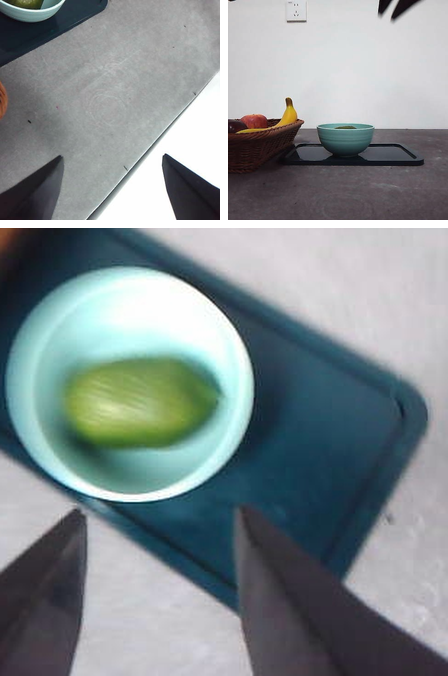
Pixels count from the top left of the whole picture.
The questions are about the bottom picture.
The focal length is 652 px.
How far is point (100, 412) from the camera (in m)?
0.34
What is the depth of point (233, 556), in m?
0.36
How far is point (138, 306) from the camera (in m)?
0.36
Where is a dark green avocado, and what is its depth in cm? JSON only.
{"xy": [142, 401], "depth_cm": 33.8}
